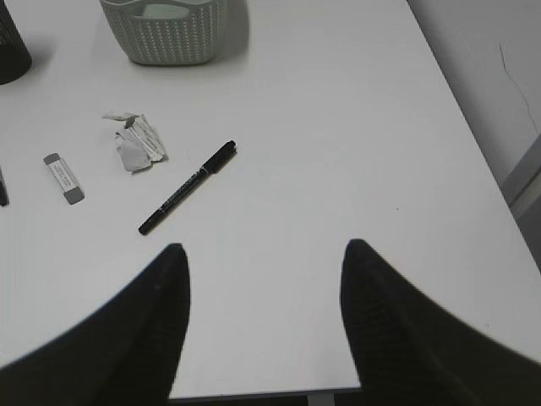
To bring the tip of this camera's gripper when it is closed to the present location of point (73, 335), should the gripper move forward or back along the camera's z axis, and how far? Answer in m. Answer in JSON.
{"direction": "back", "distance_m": 0.046}

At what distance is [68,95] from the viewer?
19.73 inches

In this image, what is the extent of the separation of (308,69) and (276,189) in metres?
0.20

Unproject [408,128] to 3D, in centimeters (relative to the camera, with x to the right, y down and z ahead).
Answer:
(15.7, -6.7, 47.7)

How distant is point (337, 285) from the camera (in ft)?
1.18

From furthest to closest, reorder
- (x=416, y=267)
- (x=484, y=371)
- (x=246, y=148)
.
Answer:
(x=246, y=148) → (x=416, y=267) → (x=484, y=371)

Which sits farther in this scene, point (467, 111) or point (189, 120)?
point (467, 111)

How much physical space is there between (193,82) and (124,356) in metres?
0.48

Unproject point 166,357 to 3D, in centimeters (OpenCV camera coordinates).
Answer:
(-2.4, 3.9, 9.6)

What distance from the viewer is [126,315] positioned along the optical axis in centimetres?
8.2

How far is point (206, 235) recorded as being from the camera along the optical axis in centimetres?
38.6

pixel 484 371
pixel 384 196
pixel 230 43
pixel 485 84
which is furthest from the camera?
pixel 230 43

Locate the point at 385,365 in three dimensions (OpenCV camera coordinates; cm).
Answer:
(2.3, 3.7, 8.7)

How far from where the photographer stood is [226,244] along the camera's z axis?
0.38 meters

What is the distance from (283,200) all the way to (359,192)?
3.07 inches

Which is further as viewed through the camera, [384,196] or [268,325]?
[384,196]

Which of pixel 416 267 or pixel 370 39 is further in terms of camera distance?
pixel 370 39

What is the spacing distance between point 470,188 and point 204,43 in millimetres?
346

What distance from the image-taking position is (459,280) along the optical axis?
1.195 ft

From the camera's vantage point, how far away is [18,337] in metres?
0.33

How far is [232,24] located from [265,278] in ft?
1.31

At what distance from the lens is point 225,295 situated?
0.35 m

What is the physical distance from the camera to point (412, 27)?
1.978 feet

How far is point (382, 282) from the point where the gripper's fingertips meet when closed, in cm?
3.8

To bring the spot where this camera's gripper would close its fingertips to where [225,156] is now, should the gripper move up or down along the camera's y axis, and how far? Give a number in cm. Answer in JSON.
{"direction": "up", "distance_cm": 5.8}

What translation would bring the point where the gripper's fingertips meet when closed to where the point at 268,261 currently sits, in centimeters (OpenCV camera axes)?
(-0.2, 4.1, 24.9)
